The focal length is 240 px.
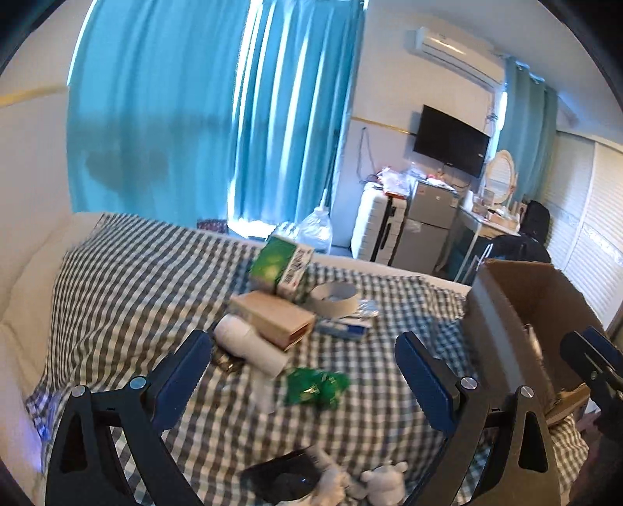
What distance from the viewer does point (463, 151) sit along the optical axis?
1.535m

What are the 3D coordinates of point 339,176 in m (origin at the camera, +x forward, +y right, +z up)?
(1.893, 0.306, 0.740)

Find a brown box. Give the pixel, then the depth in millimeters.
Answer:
(272, 315), 313 millimeters

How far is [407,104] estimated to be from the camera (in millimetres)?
1482

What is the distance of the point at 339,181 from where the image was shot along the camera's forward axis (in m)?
1.911

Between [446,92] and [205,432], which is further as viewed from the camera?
[446,92]

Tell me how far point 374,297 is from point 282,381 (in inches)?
9.53

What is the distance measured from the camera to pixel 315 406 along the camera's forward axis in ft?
0.821

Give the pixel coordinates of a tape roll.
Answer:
(335, 297)

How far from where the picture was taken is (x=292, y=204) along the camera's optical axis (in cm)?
210.3

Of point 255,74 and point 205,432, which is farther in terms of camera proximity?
point 255,74

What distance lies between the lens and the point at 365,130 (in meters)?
1.668

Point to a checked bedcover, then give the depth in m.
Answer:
(136, 280), 0.286 m

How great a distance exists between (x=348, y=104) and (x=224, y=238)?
67.52 inches

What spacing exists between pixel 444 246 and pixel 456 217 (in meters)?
0.287

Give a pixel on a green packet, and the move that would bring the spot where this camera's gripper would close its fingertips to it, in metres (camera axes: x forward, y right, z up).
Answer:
[315,389], offset (0.118, 0.015, -0.107)

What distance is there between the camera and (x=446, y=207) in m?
1.533

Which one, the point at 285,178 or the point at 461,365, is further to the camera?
the point at 285,178

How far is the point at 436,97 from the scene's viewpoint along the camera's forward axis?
4.558 ft

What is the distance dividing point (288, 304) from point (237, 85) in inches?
76.71

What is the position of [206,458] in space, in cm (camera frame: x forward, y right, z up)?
(18.0, -10.3, -20.7)

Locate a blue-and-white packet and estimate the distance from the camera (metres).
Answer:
(342, 327), 0.358 metres

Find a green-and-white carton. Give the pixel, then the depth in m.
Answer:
(280, 264), 0.375 m
